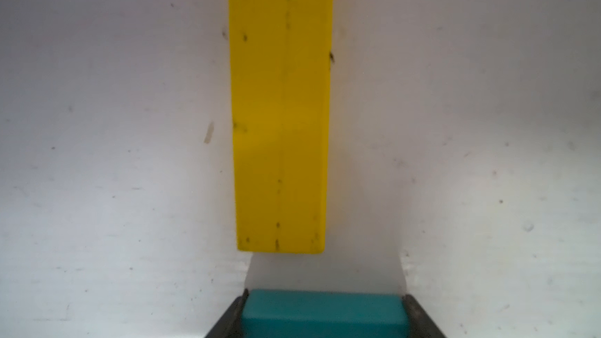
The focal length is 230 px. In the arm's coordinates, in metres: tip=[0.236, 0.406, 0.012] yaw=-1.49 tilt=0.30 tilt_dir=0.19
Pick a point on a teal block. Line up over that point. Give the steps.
Teal block: pixel (323, 332)
Where the gripper would land: (320, 308)
Gap right in the picture ≈ 0.002 m
Gap up in the picture ≈ 0.005 m, after correcting for the viewing angle (in raw pixels, the point is below the landing spot)
Picture right, in the arm's axes = (cos(yaw), sin(yaw)) = (cos(-1.49), sin(-1.49)) = (0.081, -0.997)
Picture up, in the arm's axes = (-sin(yaw), cos(yaw)) = (0.997, 0.081)
Move = gap right * picture right + gap up * picture up = 0.002 * (0.081, -0.997) + 0.005 * (0.997, 0.081) = (0.005, -0.002) m
New position = tip + move = (0.236, 0.406) + (0.005, -0.002) = (0.241, 0.404) m
Length of the move = sqrt(0.005^2 + (-0.002)^2) = 0.005 m
Lined up to begin with (within 0.02 m)? 0.005 < 0.02, so yes
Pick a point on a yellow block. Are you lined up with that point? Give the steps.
Yellow block: pixel (281, 112)
Where the gripper would land: (320, 308)
Gap right in the picture ≈ -0.011 m
Gap up in the picture ≈ 0.071 m
Picture right, in the arm's axes = (cos(yaw), sin(yaw)) = (cos(-1.49), sin(-1.49)) = (0.081, -0.997)
Picture up, in the arm's axes = (-sin(yaw), cos(yaw)) = (0.997, 0.081)
Move = gap right * picture right + gap up * picture up = -0.011 * (0.081, -0.997) + 0.071 * (0.997, 0.081) = (0.070, 0.017) m
New position = tip + move = (0.236, 0.406) + (0.070, 0.017) = (0.306, 0.423) m
Length of the move = sqrt(0.070^2 + 0.017^2) = 0.072 m
Lined up (within 0.02 m)? 0.072 >= 0.02, so no
